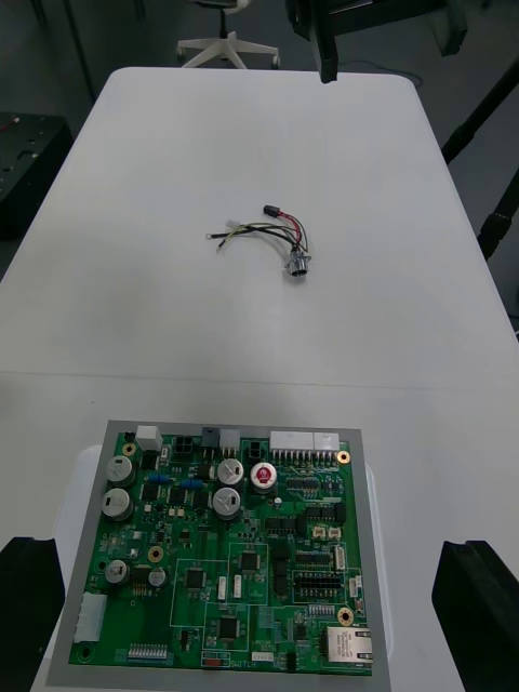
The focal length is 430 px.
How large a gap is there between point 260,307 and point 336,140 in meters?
0.464

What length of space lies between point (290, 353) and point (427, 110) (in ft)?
8.300

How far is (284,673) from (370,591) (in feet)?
0.221

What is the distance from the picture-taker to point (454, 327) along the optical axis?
581 mm

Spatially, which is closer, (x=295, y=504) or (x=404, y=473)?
(x=295, y=504)

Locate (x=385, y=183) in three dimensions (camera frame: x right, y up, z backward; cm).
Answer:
(23.9, 29.7, -76.6)

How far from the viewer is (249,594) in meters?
0.260

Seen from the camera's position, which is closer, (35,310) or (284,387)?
(284,387)

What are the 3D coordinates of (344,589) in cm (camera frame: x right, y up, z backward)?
(5.6, -15.0, -26.1)

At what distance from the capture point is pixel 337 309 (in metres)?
0.596

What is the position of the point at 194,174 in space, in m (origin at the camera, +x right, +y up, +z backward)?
(-0.108, 0.315, -0.773)

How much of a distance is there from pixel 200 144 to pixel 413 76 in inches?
100.92

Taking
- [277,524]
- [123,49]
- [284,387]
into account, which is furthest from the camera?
[123,49]

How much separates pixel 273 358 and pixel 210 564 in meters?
0.312

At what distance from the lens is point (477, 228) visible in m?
1.881

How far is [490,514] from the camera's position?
1.444ft

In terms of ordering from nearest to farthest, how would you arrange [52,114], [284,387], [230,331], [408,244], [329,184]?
1. [284,387]
2. [230,331]
3. [408,244]
4. [329,184]
5. [52,114]

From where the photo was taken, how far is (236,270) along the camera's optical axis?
0.637m

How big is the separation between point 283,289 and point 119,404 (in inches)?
10.94

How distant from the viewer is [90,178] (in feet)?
2.504

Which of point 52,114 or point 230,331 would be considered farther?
point 52,114

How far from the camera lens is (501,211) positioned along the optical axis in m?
0.931

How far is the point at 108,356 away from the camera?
0.548 m
